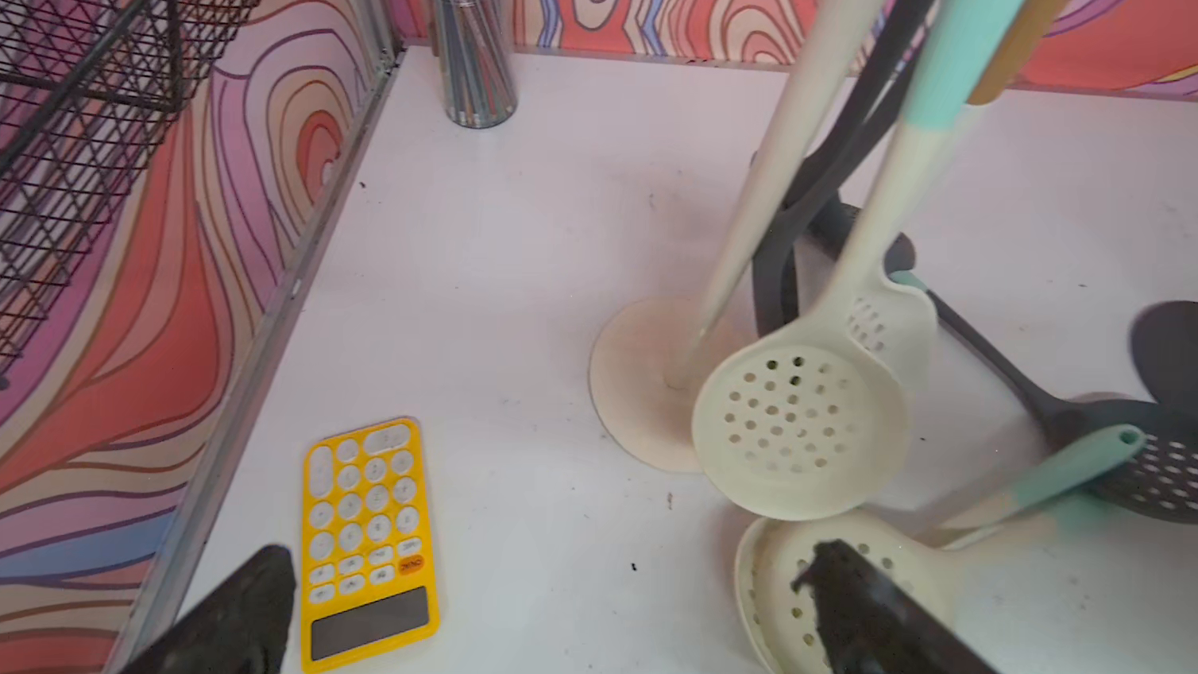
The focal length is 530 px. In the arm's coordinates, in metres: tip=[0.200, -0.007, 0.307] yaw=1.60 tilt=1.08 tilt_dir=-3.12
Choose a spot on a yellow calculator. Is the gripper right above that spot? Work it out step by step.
Yellow calculator: at (369, 542)
Going straight down, the gripper lands at: (544, 645)
Offset right in the picture ≈ -0.119 m
Offset up in the picture ≈ 0.055 m
Picture right, in the arm's axes = (cos(yaw), sin(yaw)) = (cos(1.60), sin(1.60)) = (-0.029, 1.000)
Picture up, in the arm's axes = (-sin(yaw), cos(yaw)) = (-1.000, -0.029)
Move = offset right * picture right + offset up * picture up = -0.119 * (-0.029, 1.000) + 0.055 * (-1.000, -0.029) = (-0.052, -0.121) m
Target = tip + move = (0.200, -0.007) + (-0.052, -0.121) = (0.148, -0.128) m
Length of the move = sqrt((-0.052)^2 + (-0.121)^2) = 0.132 m
Lined up (within 0.02 m)? 0.132 >= 0.02, so no
